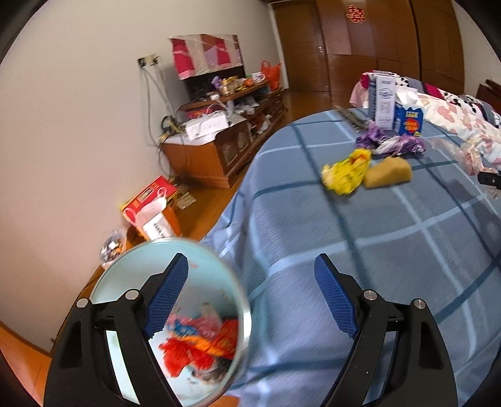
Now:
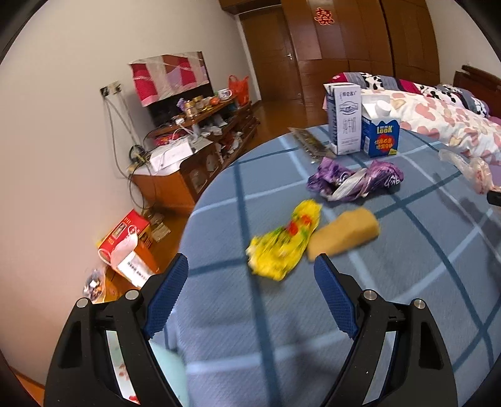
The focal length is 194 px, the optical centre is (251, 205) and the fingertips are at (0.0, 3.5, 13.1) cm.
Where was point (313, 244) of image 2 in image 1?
[368, 175]
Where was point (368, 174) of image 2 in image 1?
[401, 140]
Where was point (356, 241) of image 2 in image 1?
[396, 179]
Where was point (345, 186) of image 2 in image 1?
[384, 145]
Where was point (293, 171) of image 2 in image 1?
[341, 134]
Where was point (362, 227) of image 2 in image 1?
[401, 166]
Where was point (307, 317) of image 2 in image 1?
[373, 220]
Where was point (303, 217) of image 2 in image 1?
[360, 155]
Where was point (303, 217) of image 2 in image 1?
[361, 155]
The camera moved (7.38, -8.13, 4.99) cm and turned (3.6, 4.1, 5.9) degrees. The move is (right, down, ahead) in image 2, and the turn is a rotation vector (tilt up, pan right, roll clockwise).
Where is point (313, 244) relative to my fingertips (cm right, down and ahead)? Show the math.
Match in image 1: (368, 175)
Lens distortion: too large to triangulate
Estimated depth ≈ 18.5 cm
Right of the camera ≈ 6.3 cm
Down from the camera ≈ 3.8 cm
Offset = (right, down, depth) − fingertips = (6.3, 3.8, 18.5) − (0.0, 3.5, 13.1) = (6.3, 0.3, 5.4) cm
Between the fingers? no
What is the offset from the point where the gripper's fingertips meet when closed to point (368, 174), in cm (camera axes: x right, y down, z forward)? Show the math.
Match in image 1: (401, 140)
Lens distortion: too large to triangulate
Estimated depth ≈ 22.1 cm
Right of the camera ≈ 15.5 cm
Down from the camera ≈ -4.1 cm
Offset = (right, down, depth) − fingertips = (15.5, -4.1, 22.1) − (0.0, 3.5, 13.1) = (15.5, -7.6, 9.0) cm
Between the fingers? no
